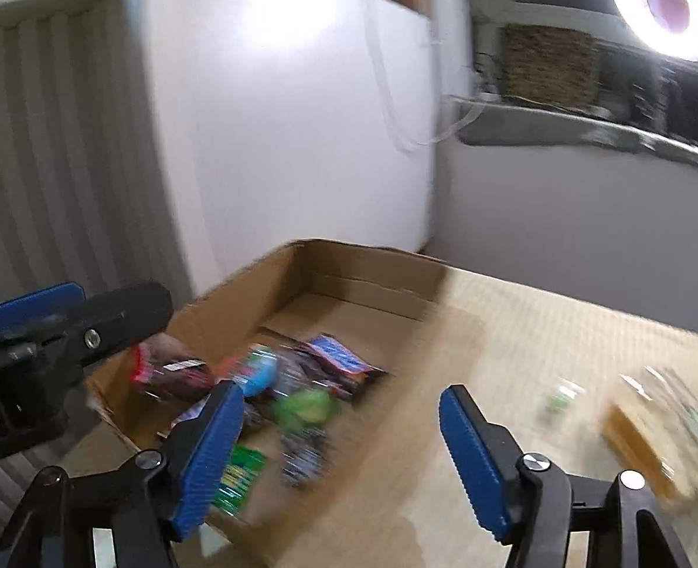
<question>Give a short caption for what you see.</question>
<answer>Robot grippers near a box of colorful packaged items</answer>
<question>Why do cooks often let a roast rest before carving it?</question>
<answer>Resting helps the meat keep more of its juices when it is cut.</answer>
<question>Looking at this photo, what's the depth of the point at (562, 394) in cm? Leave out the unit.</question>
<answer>23.3</answer>
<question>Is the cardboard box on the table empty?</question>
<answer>No, it has several colorful items inside it.</answer>
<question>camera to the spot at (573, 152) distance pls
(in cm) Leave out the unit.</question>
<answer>59.4</answer>
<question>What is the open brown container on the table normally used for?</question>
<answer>A cardboard box like that is normally used for storing or carrying things.</answer>
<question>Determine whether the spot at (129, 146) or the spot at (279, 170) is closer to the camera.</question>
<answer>spot at (129, 146)</answer>
